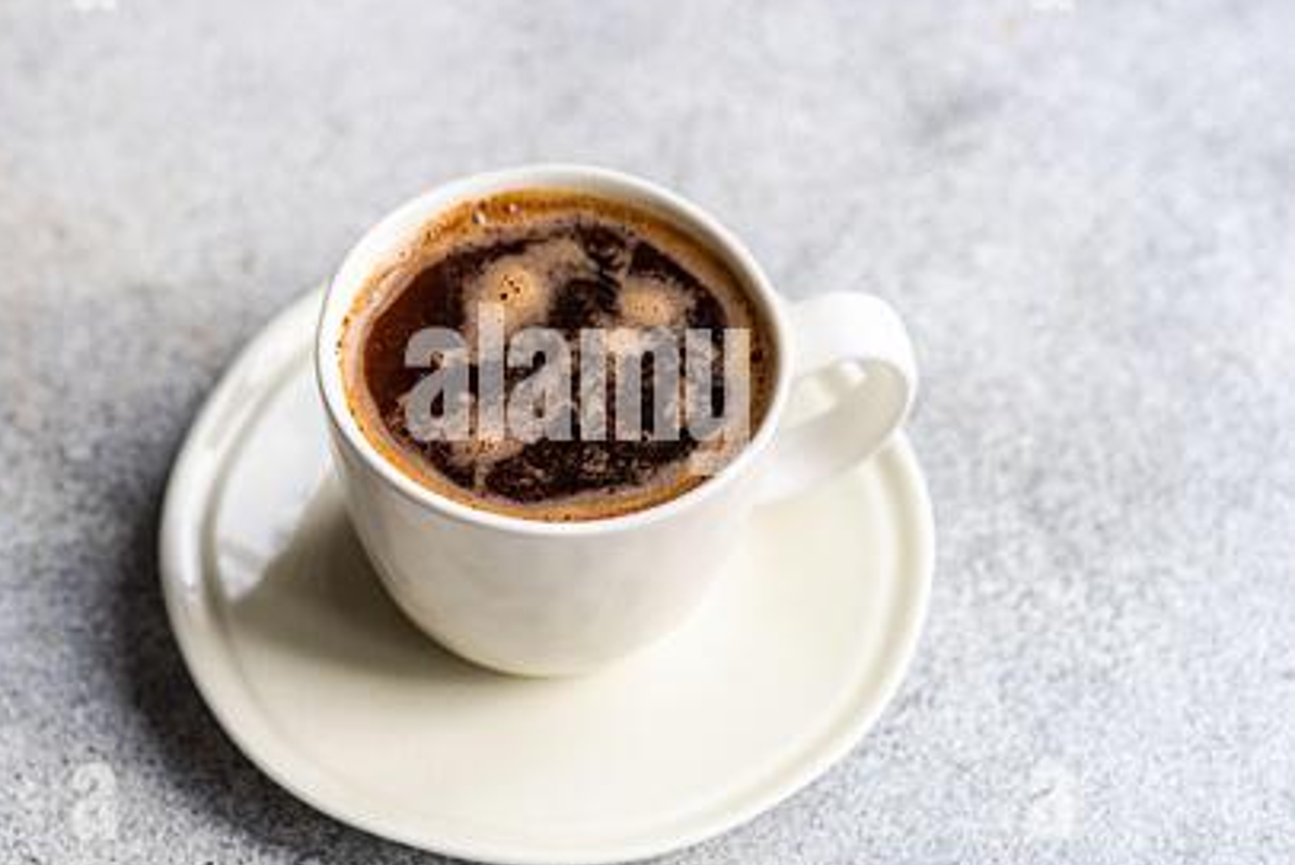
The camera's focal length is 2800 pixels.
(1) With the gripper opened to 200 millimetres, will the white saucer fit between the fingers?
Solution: Yes.
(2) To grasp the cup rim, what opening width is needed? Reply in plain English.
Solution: It's about 84 millimetres across.
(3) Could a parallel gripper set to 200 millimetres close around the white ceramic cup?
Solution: Yes.
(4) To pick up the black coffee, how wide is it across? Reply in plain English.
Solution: That'd be about 75 millimetres.
